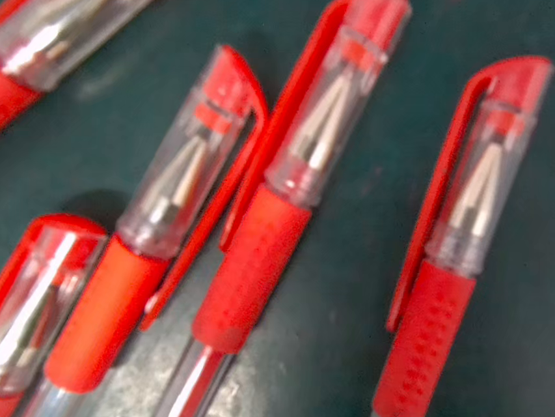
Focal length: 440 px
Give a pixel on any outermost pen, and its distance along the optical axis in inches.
[424, 346], 3.1 inches
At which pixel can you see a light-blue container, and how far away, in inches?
Not found.
